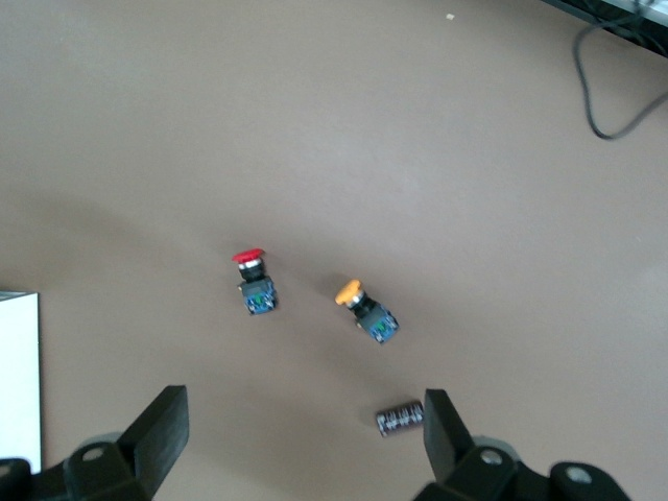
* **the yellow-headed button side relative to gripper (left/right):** right
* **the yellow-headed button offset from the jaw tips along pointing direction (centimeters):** 33
